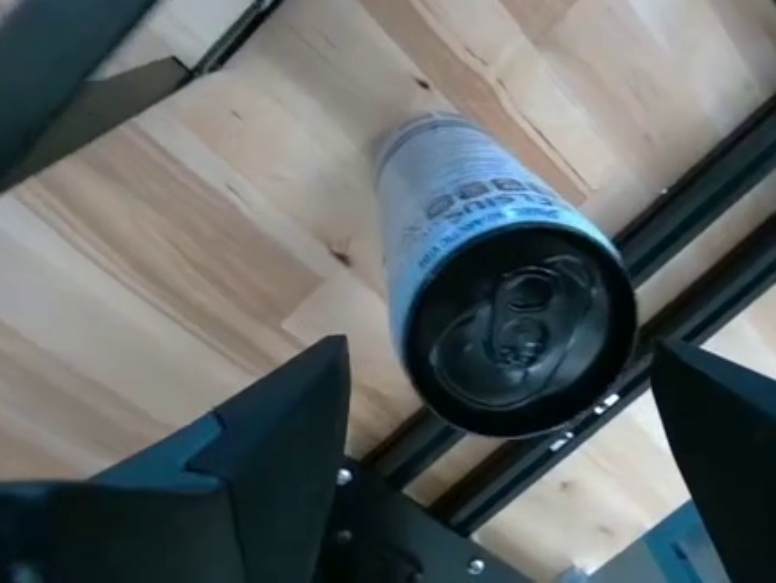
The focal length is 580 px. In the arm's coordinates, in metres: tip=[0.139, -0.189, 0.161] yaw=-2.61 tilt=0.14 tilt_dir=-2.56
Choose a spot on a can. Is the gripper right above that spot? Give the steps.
Can: pixel (508, 280)
Going straight down, the gripper lands at: (494, 312)
Error right in the image ≈ 0.002 m
Error up in the image ≈ 0.008 m
Image right, in the arm's axes = (cos(yaw), sin(yaw)) = (cos(-2.61), sin(-2.61)) = (-0.862, -0.507)
Image up, in the arm's axes = (-sin(yaw), cos(yaw)) = (0.507, -0.862)
Move = error right × image right + error up × image up = 0.002 × (-0.862, -0.507) + 0.008 × (0.507, -0.862) = (0.002, -0.008) m
New position = tip + move = (0.139, -0.189) + (0.002, -0.008) = (0.141, -0.197) m
Length of the move = √(0.002² + (-0.008)²) = 0.008 m
Lined up (within 0.02 m)? 0.008 < 0.02, so yes
